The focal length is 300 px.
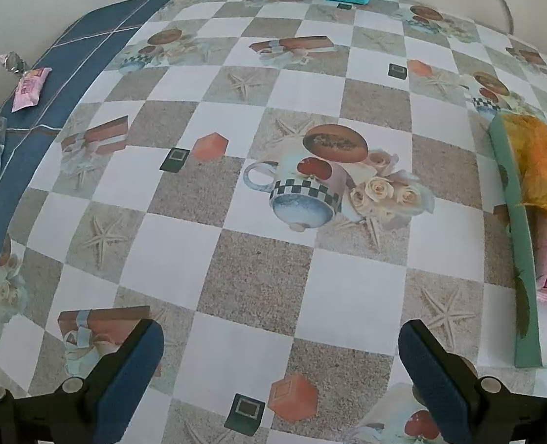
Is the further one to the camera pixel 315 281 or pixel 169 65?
pixel 169 65

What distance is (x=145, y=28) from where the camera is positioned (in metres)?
0.360

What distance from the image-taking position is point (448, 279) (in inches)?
7.09

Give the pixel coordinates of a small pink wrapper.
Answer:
(31, 88)

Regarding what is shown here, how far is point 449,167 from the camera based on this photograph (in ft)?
0.713

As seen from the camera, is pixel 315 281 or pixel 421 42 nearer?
pixel 315 281

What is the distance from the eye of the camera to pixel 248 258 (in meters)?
0.198

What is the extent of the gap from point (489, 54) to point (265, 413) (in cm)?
48.9

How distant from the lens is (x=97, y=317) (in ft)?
0.613

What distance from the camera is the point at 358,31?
309mm

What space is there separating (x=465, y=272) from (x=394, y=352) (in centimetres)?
7.8

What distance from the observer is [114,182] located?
0.236m

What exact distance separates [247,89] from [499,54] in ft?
1.225

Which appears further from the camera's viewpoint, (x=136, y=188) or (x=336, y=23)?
(x=336, y=23)

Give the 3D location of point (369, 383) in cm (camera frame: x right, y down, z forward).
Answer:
(5.8, 9.8, 15.8)

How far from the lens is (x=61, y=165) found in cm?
25.5

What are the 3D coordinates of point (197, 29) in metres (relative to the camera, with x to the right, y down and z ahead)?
(-0.103, -0.262, 0.337)

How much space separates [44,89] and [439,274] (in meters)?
0.555
